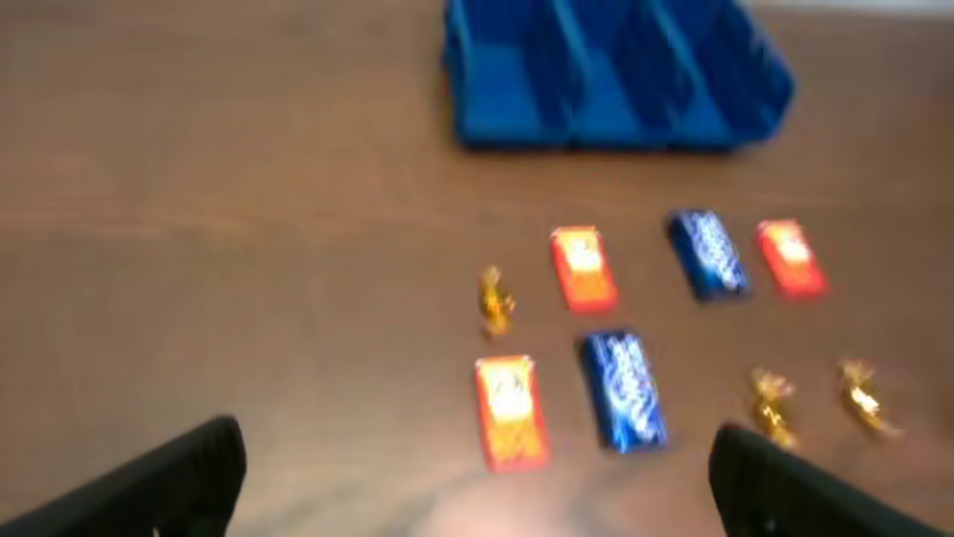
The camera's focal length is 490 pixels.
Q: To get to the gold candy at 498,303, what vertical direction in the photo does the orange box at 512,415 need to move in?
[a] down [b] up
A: b
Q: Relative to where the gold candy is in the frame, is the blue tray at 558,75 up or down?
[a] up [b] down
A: a
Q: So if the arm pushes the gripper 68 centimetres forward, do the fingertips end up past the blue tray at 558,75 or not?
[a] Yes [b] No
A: a
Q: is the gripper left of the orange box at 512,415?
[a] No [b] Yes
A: b
